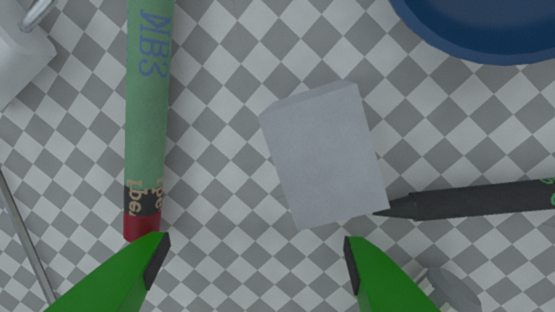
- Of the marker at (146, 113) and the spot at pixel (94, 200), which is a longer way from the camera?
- The spot at pixel (94, 200) is the farther one.
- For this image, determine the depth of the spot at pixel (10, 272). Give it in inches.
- Roughly 6.2 inches from the viewpoint.
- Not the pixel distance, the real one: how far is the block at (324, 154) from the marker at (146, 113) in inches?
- Looks like 2.7 inches.
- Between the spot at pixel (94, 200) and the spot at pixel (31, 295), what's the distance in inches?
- Approximately 2.9 inches.
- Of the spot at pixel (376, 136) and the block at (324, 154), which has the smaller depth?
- The block at (324, 154), by the look of it.
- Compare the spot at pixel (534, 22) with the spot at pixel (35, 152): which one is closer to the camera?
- That's the spot at pixel (534, 22).
